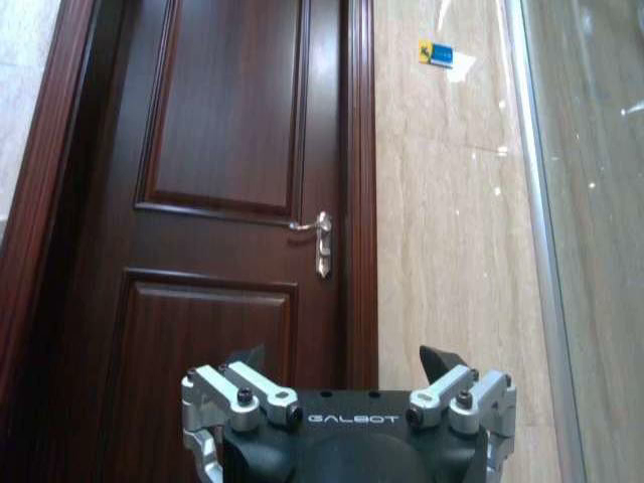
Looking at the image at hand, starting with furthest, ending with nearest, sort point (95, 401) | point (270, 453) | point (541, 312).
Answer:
point (541, 312), point (95, 401), point (270, 453)

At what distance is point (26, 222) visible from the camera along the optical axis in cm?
70.6

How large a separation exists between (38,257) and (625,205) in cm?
168.7

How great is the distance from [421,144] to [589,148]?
2.069 ft

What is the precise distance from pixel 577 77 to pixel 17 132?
169.2 centimetres

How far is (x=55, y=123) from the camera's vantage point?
0.76 metres

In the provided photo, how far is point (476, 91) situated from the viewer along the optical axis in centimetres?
107.9

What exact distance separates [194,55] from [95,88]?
284 millimetres

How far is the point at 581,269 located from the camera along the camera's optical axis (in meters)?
1.00

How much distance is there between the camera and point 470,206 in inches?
38.12

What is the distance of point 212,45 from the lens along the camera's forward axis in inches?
40.63

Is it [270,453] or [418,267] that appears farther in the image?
[418,267]

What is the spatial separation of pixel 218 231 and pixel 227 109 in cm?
29.7

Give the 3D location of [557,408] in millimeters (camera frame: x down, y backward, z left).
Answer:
(328, -859, -611)

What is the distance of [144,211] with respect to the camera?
34.28 inches

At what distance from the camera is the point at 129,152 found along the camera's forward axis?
0.90 meters

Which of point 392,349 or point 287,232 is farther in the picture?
point 287,232

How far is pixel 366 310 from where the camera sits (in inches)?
31.90

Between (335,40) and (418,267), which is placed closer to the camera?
(418,267)

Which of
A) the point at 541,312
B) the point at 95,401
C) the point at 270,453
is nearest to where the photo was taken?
the point at 270,453

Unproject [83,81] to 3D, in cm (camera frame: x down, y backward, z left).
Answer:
(-30.4, -81.3, 61.3)

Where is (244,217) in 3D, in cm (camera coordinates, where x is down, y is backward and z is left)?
(-5.4, -92.5, 23.6)

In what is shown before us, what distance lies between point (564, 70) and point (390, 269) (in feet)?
2.93
